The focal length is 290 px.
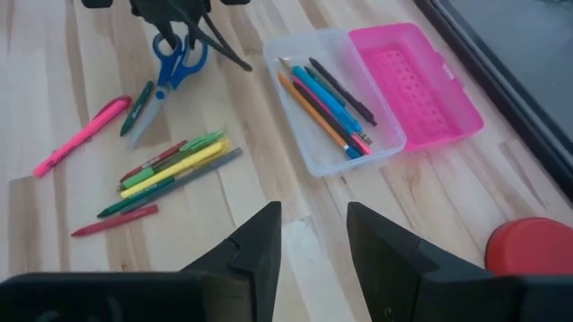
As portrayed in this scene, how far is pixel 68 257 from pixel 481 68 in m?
0.626

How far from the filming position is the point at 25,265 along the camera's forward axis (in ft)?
0.942

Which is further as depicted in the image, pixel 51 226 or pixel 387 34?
pixel 387 34

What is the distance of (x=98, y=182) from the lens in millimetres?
331

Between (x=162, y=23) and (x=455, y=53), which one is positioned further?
(x=455, y=53)

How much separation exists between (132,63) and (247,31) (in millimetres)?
180

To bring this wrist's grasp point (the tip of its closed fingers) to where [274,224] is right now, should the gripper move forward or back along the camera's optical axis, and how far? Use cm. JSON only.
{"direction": "back", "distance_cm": 2.5}

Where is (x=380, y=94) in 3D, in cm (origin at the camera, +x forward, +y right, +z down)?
(38.8, 12.6, -9.2)

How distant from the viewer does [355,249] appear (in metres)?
0.095

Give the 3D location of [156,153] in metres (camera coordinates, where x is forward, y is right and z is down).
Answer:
(0.356, -0.161, -0.012)

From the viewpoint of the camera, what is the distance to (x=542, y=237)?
350mm

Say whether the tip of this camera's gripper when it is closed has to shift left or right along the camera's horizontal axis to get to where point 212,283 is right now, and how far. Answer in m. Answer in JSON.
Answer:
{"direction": "left", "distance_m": 0.020}

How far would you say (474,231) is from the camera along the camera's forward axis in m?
0.365

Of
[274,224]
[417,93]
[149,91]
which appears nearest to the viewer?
[274,224]

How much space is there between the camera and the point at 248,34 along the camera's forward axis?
0.463 meters

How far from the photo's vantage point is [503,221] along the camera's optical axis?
37.7cm

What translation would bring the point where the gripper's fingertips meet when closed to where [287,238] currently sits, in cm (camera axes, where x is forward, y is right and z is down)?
(22.2, -1.0, 6.7)

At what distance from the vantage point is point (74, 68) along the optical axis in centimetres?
39.3

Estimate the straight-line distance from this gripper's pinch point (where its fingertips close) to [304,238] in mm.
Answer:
235

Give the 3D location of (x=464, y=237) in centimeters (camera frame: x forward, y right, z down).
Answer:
(36.0, 22.1, 9.3)

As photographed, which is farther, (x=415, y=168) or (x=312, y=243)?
(x=415, y=168)

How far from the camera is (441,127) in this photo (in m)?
0.427

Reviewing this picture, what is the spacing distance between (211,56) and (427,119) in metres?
0.334

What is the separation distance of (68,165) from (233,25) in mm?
310

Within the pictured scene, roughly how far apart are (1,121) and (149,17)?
0.736 ft

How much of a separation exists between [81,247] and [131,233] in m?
0.049

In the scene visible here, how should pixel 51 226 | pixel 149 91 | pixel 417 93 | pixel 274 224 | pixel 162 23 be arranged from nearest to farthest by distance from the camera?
1. pixel 274 224
2. pixel 51 226
3. pixel 162 23
4. pixel 149 91
5. pixel 417 93
